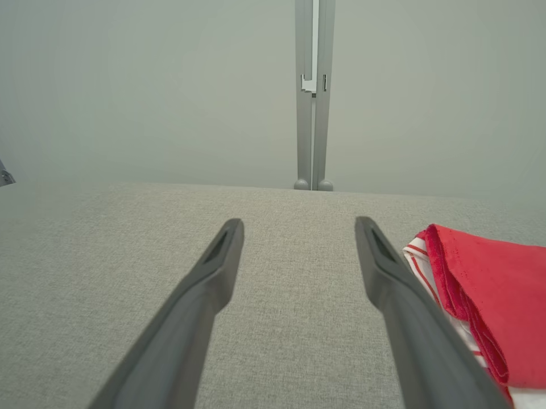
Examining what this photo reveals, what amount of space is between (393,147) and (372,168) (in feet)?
0.246

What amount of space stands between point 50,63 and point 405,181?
0.960 metres

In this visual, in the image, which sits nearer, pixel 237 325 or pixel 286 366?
pixel 286 366

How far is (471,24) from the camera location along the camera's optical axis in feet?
1.686

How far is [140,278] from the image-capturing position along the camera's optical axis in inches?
11.77

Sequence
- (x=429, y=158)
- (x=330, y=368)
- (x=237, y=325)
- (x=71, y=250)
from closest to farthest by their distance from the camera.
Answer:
1. (x=330, y=368)
2. (x=237, y=325)
3. (x=71, y=250)
4. (x=429, y=158)

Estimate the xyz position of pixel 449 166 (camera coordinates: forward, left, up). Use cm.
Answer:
(67.0, -44.0, 9.5)

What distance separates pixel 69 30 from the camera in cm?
66.9

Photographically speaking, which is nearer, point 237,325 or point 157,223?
point 237,325

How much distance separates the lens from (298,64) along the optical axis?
2.037ft

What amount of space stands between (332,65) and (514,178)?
1.741ft

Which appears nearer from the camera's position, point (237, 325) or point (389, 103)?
point (237, 325)

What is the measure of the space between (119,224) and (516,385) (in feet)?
1.425

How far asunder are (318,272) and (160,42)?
2.117 feet

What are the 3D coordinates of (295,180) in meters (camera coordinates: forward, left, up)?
(0.774, -0.064, 0.065)

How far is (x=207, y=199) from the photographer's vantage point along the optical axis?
17.42 inches

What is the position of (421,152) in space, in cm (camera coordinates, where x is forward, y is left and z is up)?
(66.8, -36.5, 12.8)

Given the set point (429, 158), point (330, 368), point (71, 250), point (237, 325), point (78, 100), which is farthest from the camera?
point (78, 100)

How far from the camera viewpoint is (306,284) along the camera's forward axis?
27.8 cm

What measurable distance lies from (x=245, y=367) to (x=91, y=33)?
80.3 centimetres

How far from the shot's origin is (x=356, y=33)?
0.566 metres

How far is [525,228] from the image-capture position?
34.7cm

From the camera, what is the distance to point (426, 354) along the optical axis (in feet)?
0.194
